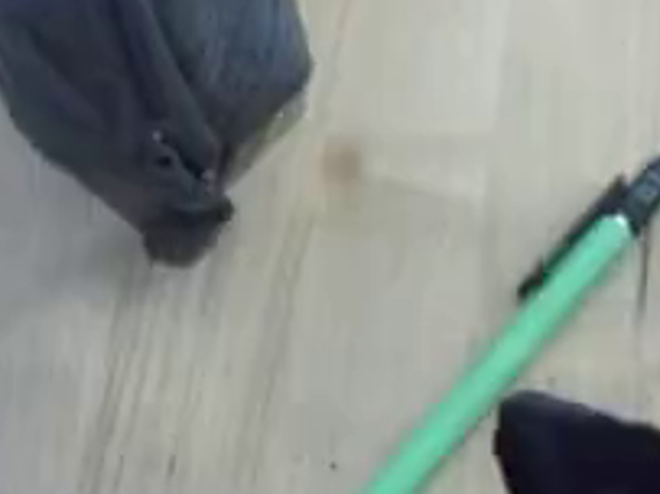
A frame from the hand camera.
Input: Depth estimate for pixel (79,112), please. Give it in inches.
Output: The depth is 11.0 inches.
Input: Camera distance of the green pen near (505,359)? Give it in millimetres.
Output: Looks like 302 millimetres.
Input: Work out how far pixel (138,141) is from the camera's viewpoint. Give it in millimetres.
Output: 276 millimetres from the camera.
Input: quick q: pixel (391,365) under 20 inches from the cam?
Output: Yes
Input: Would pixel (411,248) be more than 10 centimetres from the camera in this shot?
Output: Yes
